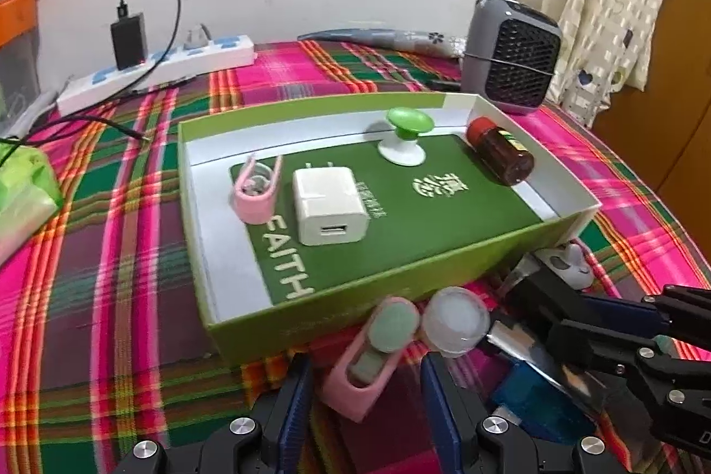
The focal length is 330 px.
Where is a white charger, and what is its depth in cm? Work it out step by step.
Position in the image: (329, 211)
Opposite edges: (295, 209), (363, 202)
Size in the image = sqrt((363 - 295)^2 + (209 - 202)^2) = 68 px
Actual size ≈ 3.3 cm
Distance from the camera = focal length * actual size / size in the image = 330 * 3.3 / 68 = 16.0 cm
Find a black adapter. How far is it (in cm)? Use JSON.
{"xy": [128, 42], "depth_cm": 23.7}
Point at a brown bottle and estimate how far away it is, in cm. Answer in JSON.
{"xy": [499, 157], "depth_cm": 21.5}
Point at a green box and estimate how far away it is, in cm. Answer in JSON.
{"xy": [480, 254], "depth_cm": 14.2}
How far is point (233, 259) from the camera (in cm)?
15.4
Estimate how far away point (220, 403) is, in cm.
11.5
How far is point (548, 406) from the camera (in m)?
0.118
